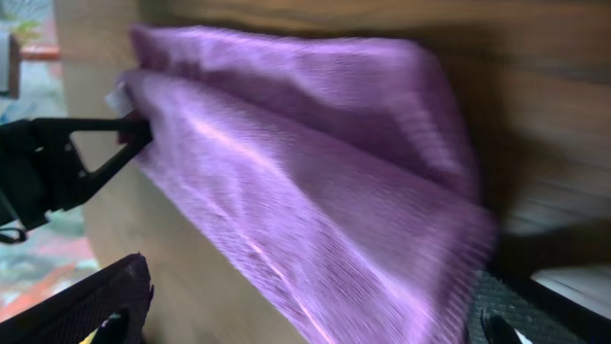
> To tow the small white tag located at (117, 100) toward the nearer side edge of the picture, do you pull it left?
yes
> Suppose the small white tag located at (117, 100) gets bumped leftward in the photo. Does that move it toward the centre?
no
